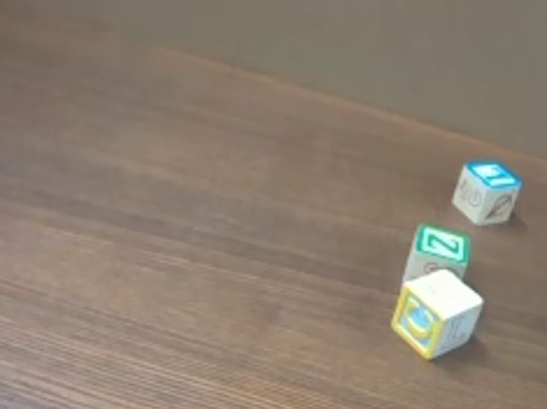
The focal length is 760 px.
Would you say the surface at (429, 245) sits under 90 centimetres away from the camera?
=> yep
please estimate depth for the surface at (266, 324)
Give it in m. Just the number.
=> 0.376
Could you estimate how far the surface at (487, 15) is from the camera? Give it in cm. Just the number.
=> 56.4
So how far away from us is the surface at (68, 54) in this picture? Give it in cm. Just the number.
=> 60.7
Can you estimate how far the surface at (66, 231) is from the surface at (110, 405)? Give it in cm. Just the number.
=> 12.4
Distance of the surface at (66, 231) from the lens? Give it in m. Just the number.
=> 0.418
